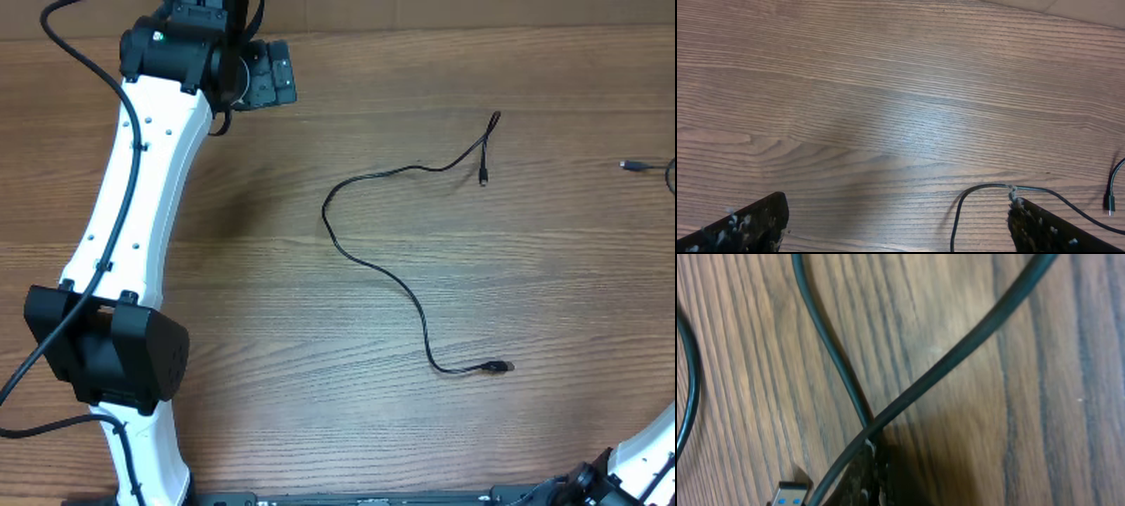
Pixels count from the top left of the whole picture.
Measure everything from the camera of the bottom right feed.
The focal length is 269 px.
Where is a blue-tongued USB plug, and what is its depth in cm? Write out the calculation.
Position in the image: (789, 495)
Edge pixels: (774, 495), (806, 495)
Size in pixels = 806 - 774 = 32 px
True size ≈ 1.5 cm
Distance from the camera = focal length * true size / size in pixels = 269 * 1.5 / 32 = 12.6 cm
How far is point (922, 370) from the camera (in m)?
0.093
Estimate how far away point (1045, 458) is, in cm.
8.0
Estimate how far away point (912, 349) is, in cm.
9.4
